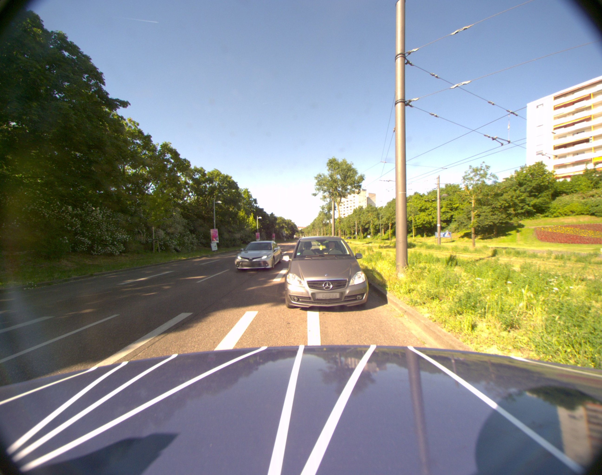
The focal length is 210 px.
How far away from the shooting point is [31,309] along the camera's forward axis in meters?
5.77

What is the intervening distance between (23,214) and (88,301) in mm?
11469

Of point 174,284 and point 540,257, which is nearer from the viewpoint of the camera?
point 174,284

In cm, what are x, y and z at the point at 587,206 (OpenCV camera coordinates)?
(4256, -501, 3158)

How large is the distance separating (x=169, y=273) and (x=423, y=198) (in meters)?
53.4

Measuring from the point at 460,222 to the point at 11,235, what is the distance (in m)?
49.5

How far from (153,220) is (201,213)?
35.9 feet

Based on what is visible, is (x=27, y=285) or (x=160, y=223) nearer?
(x=27, y=285)

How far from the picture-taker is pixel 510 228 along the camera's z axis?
3591cm

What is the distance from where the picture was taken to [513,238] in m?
32.5

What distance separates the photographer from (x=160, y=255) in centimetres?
1829

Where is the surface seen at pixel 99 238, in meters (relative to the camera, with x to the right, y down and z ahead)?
(-14.30, -0.11, 14.94)

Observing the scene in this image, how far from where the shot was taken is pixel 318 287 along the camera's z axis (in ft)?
13.4

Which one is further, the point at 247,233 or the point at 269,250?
the point at 247,233

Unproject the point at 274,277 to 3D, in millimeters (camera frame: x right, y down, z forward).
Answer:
(-1214, 1624, 9155)

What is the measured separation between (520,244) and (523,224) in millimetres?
9865

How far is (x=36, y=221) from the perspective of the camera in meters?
12.0

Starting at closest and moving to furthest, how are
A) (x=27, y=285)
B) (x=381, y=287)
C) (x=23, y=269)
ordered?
(x=381, y=287), (x=27, y=285), (x=23, y=269)

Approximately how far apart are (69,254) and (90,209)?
4584mm

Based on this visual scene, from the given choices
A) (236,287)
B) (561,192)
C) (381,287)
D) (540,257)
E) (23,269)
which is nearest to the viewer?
(381,287)

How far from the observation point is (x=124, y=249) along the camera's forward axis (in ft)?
52.9

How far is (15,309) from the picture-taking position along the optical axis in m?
5.82

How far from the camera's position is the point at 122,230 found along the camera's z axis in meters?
16.8
